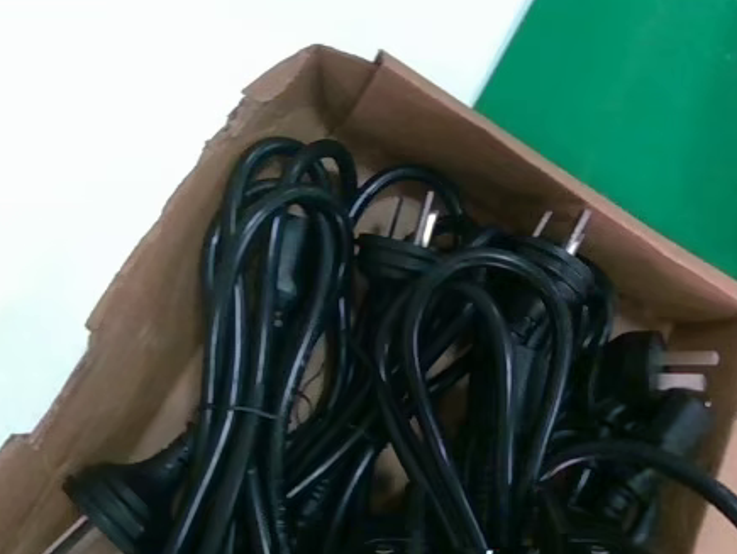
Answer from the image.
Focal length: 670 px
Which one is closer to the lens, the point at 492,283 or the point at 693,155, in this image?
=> point at 492,283
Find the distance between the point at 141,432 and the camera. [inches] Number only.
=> 9.2
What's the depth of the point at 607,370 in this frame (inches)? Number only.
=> 10.2
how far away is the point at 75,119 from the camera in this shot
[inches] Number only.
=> 10.0
